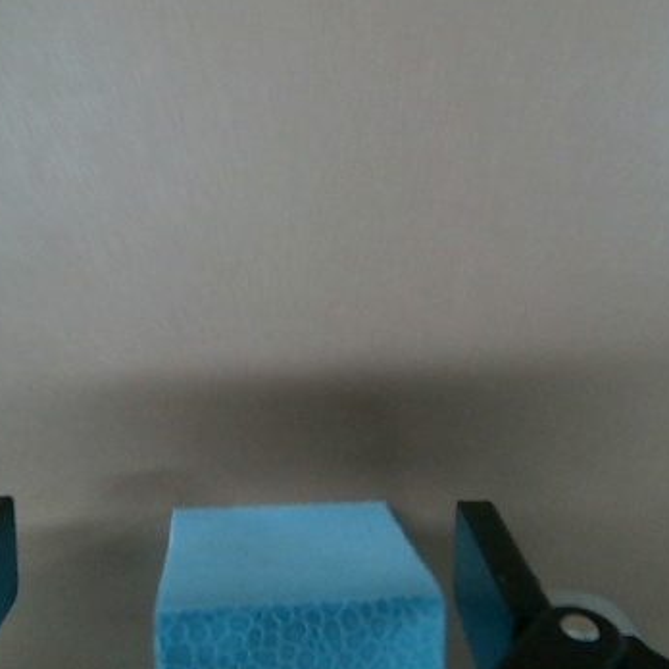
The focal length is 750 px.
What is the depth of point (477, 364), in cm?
20.0
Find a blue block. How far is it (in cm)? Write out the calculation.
Location: (306, 594)
Edge pixels: (158, 594), (441, 594)
Apparent size = 441 - 158 = 283 px
Physical size ≈ 5.2 cm
Depth = focal length * physical size / apparent size = 750 * 5.2 / 283 = 13.8 cm
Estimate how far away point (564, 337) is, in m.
0.202
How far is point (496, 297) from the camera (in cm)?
20.1
